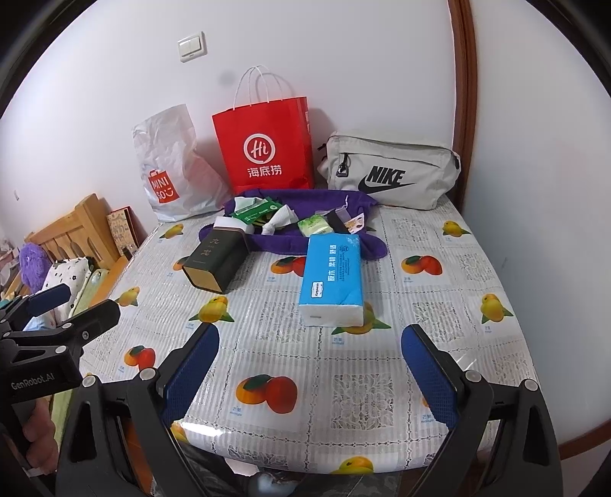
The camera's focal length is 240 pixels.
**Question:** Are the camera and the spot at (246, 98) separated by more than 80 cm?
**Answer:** No

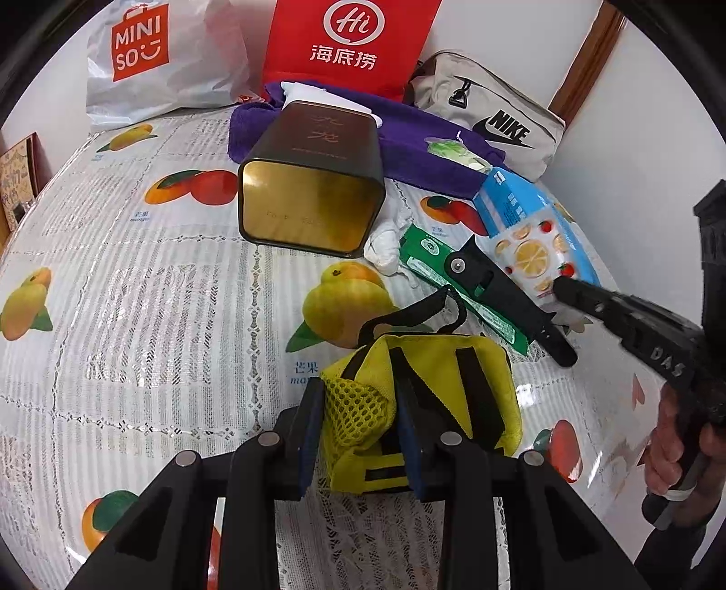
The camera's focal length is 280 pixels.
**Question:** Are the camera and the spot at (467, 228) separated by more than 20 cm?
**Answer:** Yes

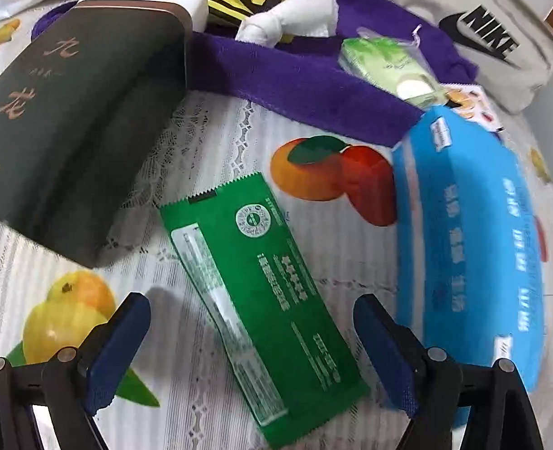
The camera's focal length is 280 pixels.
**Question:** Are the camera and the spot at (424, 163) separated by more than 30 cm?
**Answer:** No

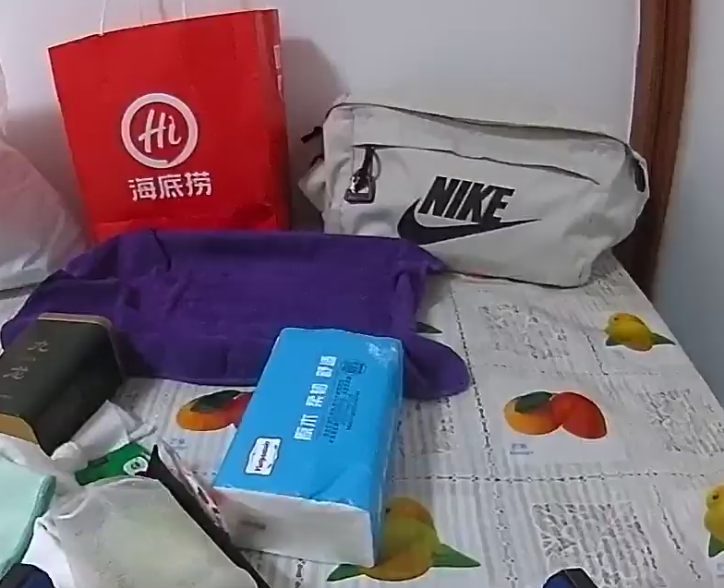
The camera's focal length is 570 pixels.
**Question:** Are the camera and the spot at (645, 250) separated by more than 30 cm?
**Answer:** Yes

